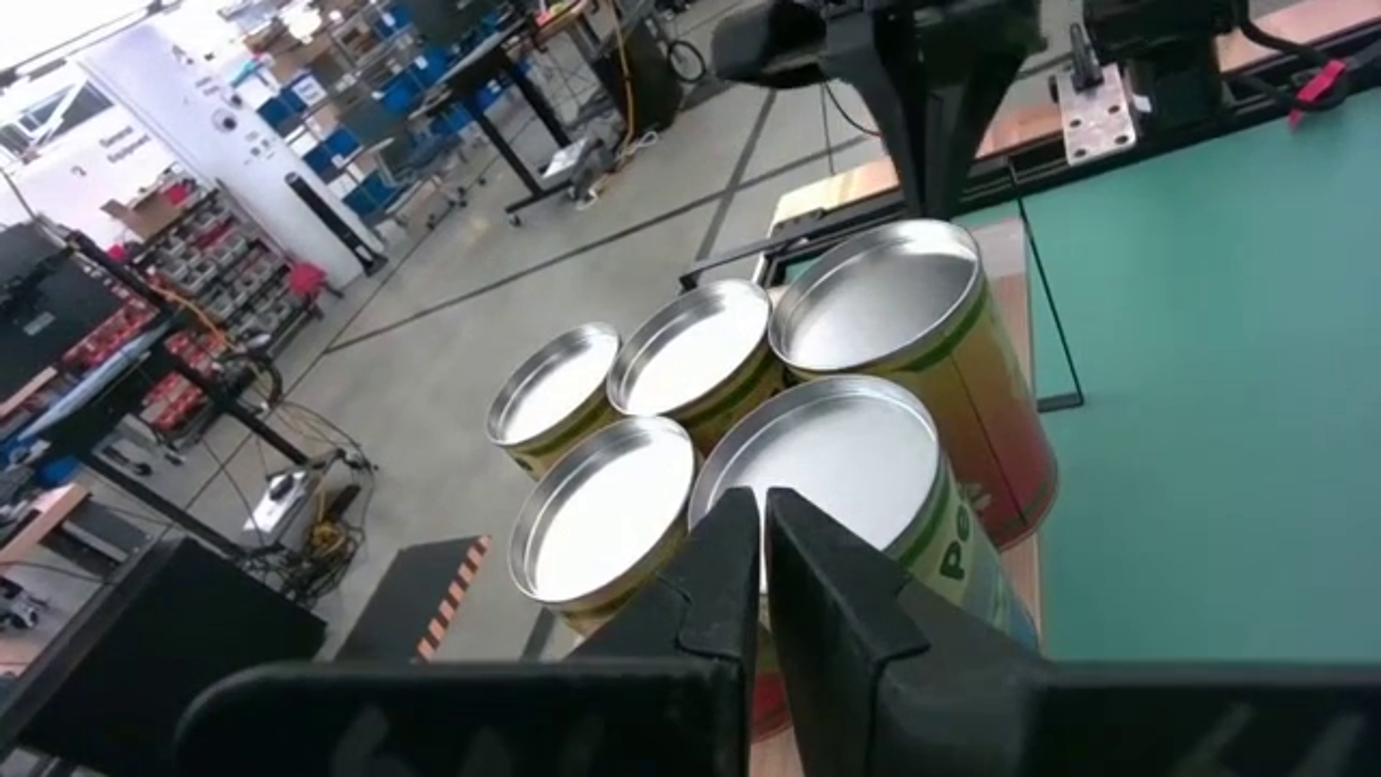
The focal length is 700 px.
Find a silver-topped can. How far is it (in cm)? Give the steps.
Position in the image: (549, 409)
Edges: (498, 444), (617, 354)
Apparent size = √((617 - 498)² + (444 - 354)²) = 149 px
Actual size ≈ 6.0 cm
Depth = focal length × actual size / apparent size = 700 × 6.0 / 149 = 28.2 cm
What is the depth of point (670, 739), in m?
0.036
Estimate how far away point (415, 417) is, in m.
3.257
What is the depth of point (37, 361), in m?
2.384
